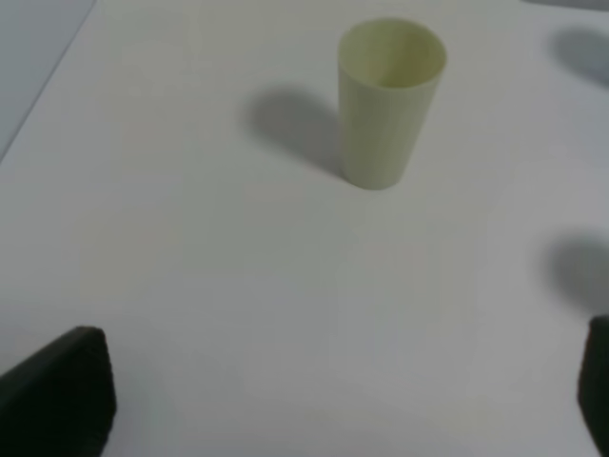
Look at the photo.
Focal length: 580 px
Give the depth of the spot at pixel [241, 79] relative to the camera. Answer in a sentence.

The camera sees the spot at pixel [241, 79] at a depth of 20.0 inches.

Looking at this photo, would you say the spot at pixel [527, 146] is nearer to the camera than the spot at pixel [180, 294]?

No.

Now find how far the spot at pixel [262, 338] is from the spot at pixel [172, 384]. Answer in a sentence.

From the spot at pixel [172, 384] to the spot at pixel [262, 338] it is 2.2 inches.

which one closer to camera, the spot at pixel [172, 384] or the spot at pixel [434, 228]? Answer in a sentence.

Weighing the spot at pixel [172, 384] against the spot at pixel [434, 228] for camera distance, the nearer is the spot at pixel [172, 384].

